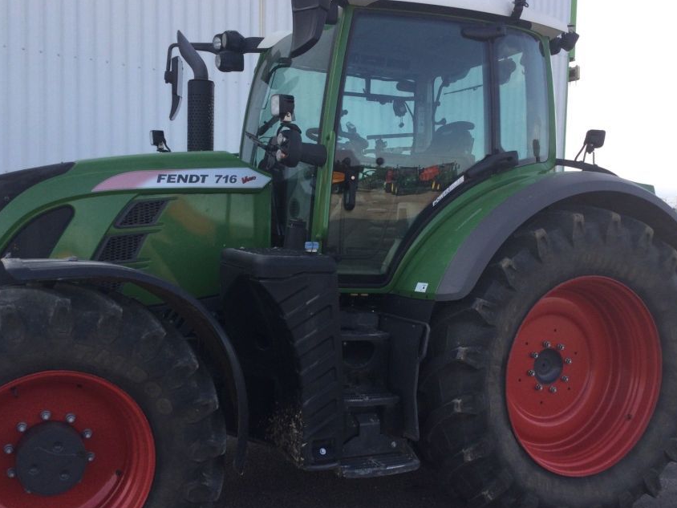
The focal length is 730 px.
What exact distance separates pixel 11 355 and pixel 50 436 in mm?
327

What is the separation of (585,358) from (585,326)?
0.55 ft

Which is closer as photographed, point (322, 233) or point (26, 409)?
point (26, 409)

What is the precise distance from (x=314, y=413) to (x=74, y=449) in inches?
36.2

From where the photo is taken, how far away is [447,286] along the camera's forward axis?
9.98 feet

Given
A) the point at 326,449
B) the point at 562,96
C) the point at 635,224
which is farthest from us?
the point at 562,96

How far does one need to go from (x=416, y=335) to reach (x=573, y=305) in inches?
34.6

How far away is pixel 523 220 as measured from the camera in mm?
3148

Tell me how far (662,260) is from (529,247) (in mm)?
752

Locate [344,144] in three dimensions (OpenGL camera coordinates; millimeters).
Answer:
(26, 486, -3283)

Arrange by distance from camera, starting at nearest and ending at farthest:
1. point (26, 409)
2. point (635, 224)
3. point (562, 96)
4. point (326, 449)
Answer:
point (26, 409) < point (326, 449) < point (635, 224) < point (562, 96)

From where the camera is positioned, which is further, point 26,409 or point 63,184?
point 63,184

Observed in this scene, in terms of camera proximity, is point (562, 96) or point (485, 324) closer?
point (485, 324)

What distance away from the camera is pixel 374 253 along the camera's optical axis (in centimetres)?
340

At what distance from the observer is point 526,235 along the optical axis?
322 centimetres

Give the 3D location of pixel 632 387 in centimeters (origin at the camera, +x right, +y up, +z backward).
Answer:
(142, -65, -359)

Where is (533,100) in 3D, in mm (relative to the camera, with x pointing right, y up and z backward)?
(973, 767, -3737)

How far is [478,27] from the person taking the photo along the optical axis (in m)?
3.47

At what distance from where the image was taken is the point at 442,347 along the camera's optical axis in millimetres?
3086

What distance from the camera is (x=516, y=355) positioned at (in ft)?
11.0

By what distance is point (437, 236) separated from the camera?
333 centimetres

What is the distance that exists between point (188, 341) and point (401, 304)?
955mm

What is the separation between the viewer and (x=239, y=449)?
2753 mm
